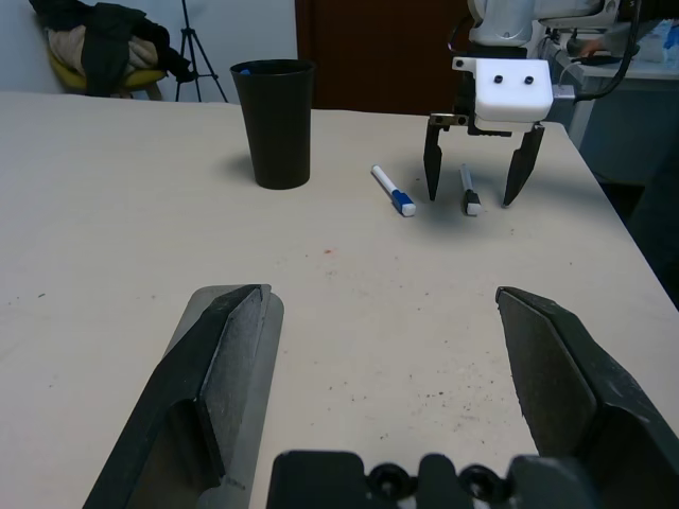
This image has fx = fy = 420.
**Question:** what is distance of the point at (569, 231) to the camera
**Answer:** 358 millimeters.

**Question:** Find the distance between the point at (606, 306) and the camera.
**Answer:** 277 millimeters.

**Question:** In this image, is the point at (352, 380) over 110 millimeters away from the camera?
**Answer:** Yes.

**Question:** Which is farther out, the point at (141, 173) or the point at (611, 455)?
**Answer:** The point at (141, 173).

**Question:** Camera-to-point at (240, 112) range?
**Answer:** 684 millimeters.

